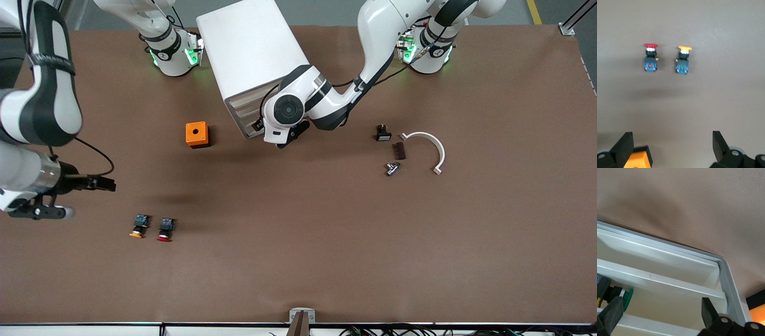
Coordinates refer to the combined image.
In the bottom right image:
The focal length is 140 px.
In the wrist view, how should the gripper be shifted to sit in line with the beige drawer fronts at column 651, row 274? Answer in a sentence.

Relative to where the gripper currently aims, the beige drawer fronts at column 651, row 274 lie 0.7 inches left and 1.1 inches up.

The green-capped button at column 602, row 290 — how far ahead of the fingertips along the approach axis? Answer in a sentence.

To be level with the green-capped button at column 602, row 290, the gripper must still advance 1.2 inches.

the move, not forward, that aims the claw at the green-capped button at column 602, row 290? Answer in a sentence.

The in-plane displacement between the gripper axis and the green-capped button at column 602, row 290 amounts to 3.4 inches left and 0.3 inches up.

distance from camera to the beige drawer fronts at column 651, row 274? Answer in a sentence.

The distance between the lens and the beige drawer fronts at column 651, row 274 is 7.7 inches.

